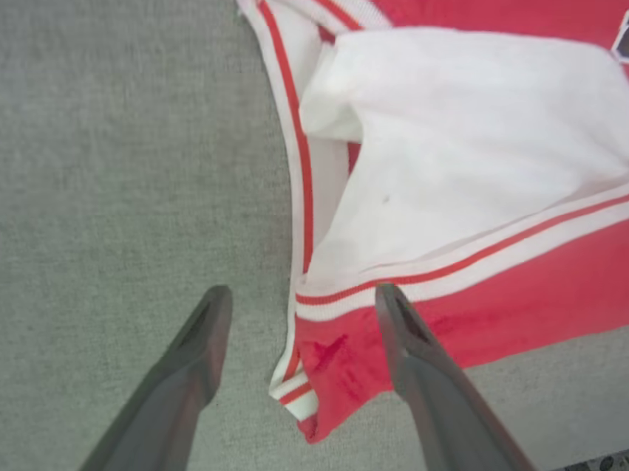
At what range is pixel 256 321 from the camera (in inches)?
6.00

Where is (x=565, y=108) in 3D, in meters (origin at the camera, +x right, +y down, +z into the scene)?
(0.098, -0.050, 0.140)

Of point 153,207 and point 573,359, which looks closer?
point 153,207

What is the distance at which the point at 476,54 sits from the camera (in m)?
0.133

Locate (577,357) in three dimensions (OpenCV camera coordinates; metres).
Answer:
(0.139, 0.065, 0.189)

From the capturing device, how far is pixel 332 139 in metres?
0.136

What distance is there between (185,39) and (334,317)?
0.388ft

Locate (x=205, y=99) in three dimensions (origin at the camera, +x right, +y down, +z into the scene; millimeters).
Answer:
(-40, -50, 133)

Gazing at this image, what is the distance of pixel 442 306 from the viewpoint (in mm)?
147

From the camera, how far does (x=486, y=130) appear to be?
0.438 feet

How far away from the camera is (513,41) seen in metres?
0.136

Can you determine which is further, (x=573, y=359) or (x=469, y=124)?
(x=573, y=359)

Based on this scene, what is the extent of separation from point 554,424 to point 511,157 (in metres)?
0.160

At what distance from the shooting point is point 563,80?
138 millimetres

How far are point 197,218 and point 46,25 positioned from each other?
0.084 metres

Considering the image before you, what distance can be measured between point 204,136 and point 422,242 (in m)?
0.092

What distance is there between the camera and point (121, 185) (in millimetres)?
132

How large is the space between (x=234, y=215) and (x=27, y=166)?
7.5cm

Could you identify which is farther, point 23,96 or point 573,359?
point 573,359

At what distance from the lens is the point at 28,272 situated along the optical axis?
13.1cm

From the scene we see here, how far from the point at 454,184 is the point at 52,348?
16.6 cm
